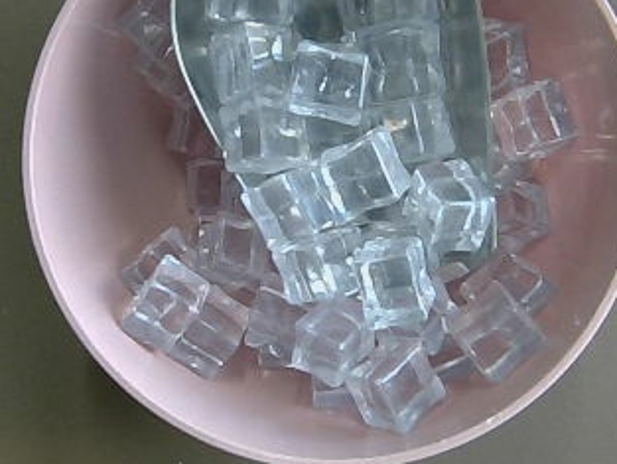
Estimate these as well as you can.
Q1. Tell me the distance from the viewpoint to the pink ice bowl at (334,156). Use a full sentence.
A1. From where the picture was taken, the pink ice bowl at (334,156) is about 29.9 centimeters away.

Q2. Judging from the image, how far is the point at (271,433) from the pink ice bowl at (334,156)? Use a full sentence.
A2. The direct distance between the point at (271,433) and the pink ice bowl at (334,156) works out to 9.5 centimeters.

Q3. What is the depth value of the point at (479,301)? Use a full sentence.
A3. From where the picture was taken, the point at (479,301) is about 30.9 centimeters away.

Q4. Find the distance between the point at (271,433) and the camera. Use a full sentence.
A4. From the viewpoint of this photo, the point at (271,433) is 30.7 centimeters away.

